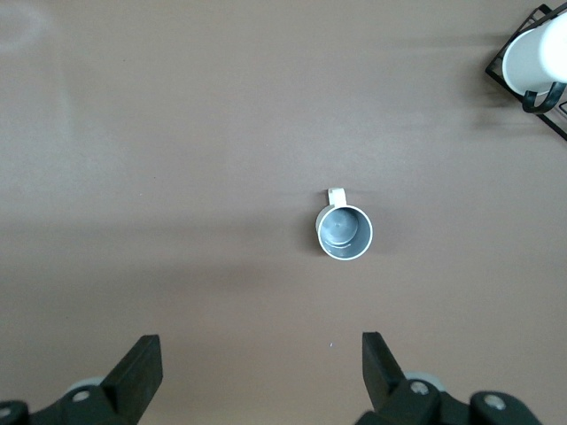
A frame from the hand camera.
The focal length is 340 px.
**In this image, how far are the gripper's fingertips from the cup seen at (343, 226)?**
around 44.7 cm

